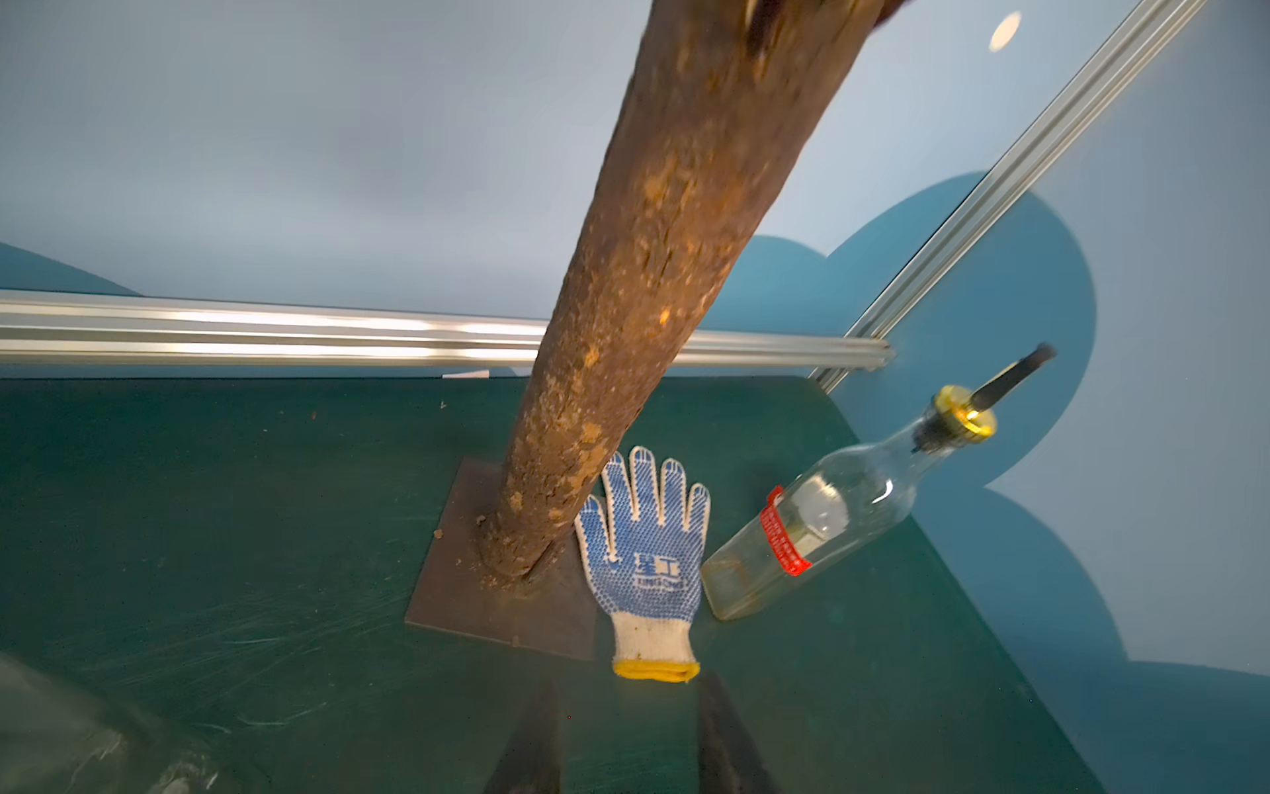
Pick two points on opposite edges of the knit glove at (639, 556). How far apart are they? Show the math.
True size ≈ 20.3 cm
Edges: (632, 678), (646, 449)
Apparent size = √((646 - 632)² + (678 - 449)²) = 229 px
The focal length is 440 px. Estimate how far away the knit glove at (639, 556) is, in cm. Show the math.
Depth = focal length × true size / apparent size = 440 × 20.3 / 229 = 39.0 cm
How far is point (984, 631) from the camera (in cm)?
53.1
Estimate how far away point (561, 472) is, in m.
0.23
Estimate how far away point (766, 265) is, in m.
0.51
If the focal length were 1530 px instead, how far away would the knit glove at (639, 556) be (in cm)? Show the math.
Depth = focal length × true size / apparent size = 1530 × 20.3 / 229 = 135.6 cm
